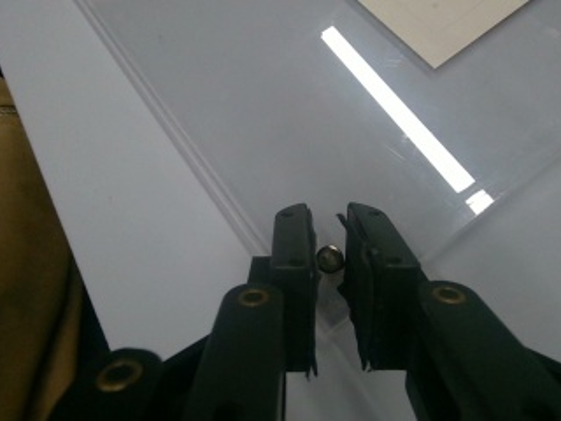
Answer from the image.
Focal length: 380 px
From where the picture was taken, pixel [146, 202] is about 13.8cm away.
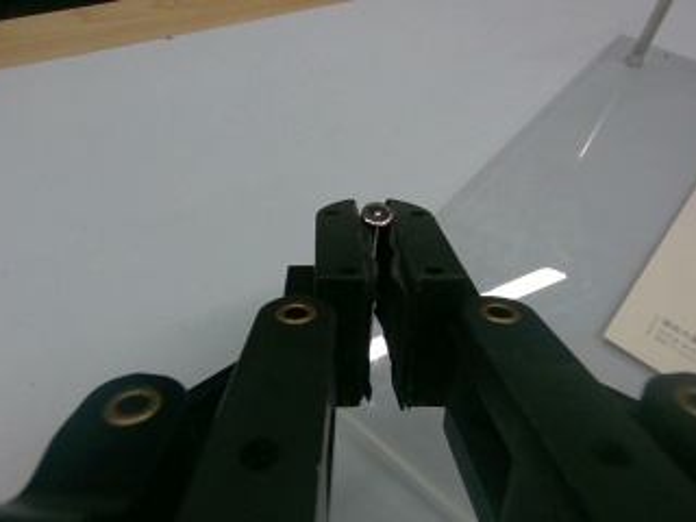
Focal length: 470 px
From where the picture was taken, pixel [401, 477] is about 12.1cm away.
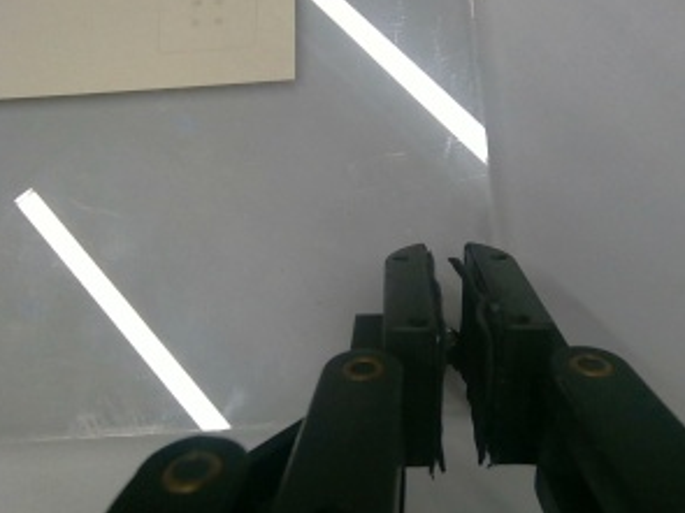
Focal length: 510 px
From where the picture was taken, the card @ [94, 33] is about 14.5cm away.
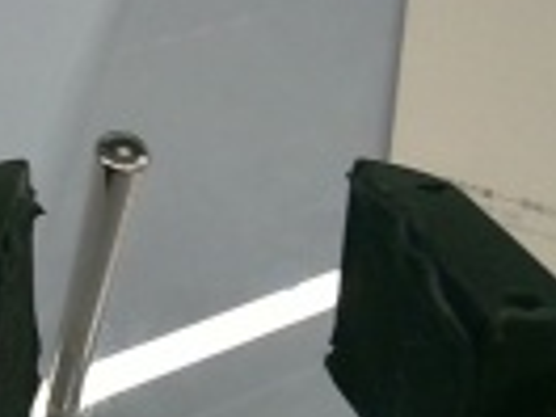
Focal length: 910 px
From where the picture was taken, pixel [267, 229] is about 18.6cm away.
